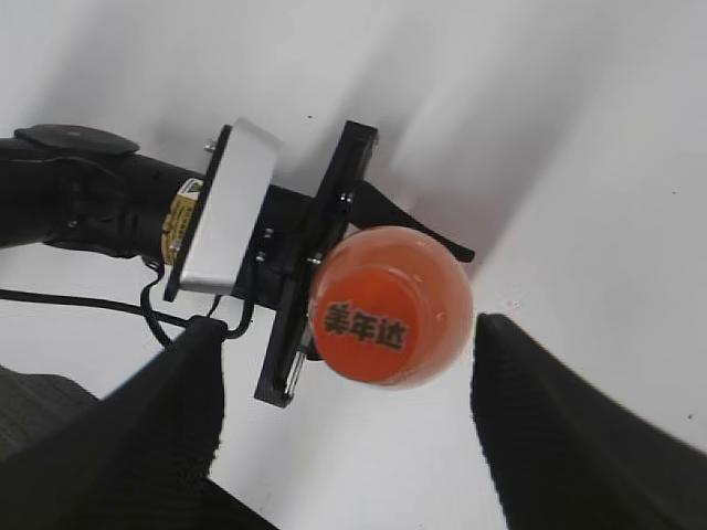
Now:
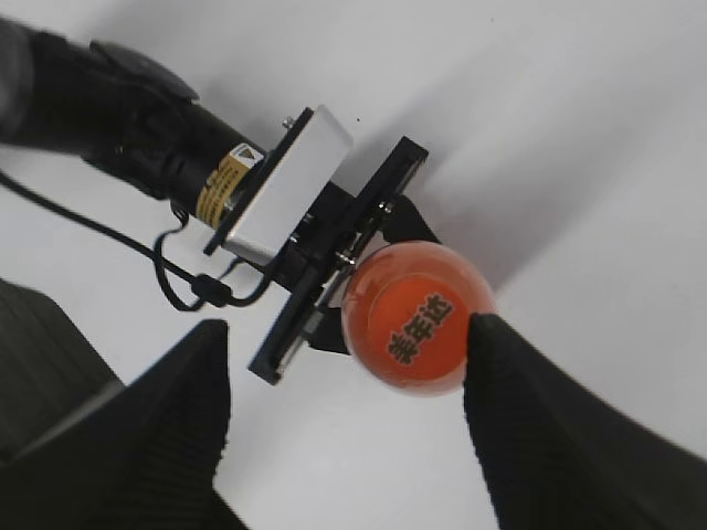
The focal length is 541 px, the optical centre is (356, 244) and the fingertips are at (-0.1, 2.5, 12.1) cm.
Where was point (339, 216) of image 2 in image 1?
[302, 222]
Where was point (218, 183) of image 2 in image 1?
[174, 226]
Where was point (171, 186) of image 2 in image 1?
[134, 241]
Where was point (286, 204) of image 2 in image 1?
[232, 228]
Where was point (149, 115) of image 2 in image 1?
[91, 181]
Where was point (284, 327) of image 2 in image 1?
[279, 346]
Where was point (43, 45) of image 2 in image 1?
out of view
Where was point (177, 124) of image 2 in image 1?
[115, 181]
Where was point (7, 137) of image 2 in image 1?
out of view
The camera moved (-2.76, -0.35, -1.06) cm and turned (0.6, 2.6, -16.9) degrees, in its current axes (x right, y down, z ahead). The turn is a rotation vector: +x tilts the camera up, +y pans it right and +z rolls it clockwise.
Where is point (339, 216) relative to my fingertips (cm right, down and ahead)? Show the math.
In image 1: (302, 222)
Lens distortion: small
With the camera's turn undone = (302, 222) rotated by (-0.6, -2.6, 16.9) degrees = (285, 209)
Disparity in x = 285 - 339 = -54 px
Pixels from centre = 285 - 356 = -71 px
Depth = (focal length * move right - pixels from centre * move ahead) / disparity = (541 * (-2.76) - (-71) * (-1.06)) / (-54) = (-1493.16 - 75.26) / (-54) = -1568.42 / (-54) = 29.0 cm
Right of the camera = (x - centre x) * depth / focal length = (339 - 356) * 29.0 / 541 = -0.9 cm
Down from the camera = (y - centre y) * depth / focal length = (216 - 244) * 29.0 / 541 = -1.5 cm
From the fingertips = (right, down, depth) - fingertips = (-0.9, -1.5, 29.0) - (-0.1, 2.5, 12.1) = (-0.8, -4.0, 16.9) cm
Between the fingers? no
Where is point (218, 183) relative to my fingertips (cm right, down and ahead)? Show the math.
In image 1: (174, 226)
Lens distortion: small
With the camera's turn undone = (174, 226) rotated by (-0.6, -2.6, 16.9) degrees = (159, 175)
Disparity in x = 159 - 218 = -59 px
Pixels from centre = 159 - 356 = -197 px
Depth = (focal length * move right - pixels from centre * move ahead) / disparity = (541 * (-2.76) - (-197) * (-1.06)) / (-59) = (-1493.16 - 208.82) / (-59) = -1701.98 / (-59) = 28.8 cm
Right of the camera = (x - centre x) * depth / focal length = (218 - 356) * 28.8 / 541 = -7.3 cm
Down from the camera = (y - centre y) * depth / focal length = (183 - 244) * 28.8 / 541 = -3.2 cm
From the fingertips = (right, down, depth) - fingertips = (-7.3, -3.2, 28.8) - (-0.1, 2.5, 12.1) = (-7.2, -5.7, 16.7) cm
Between the fingers? no
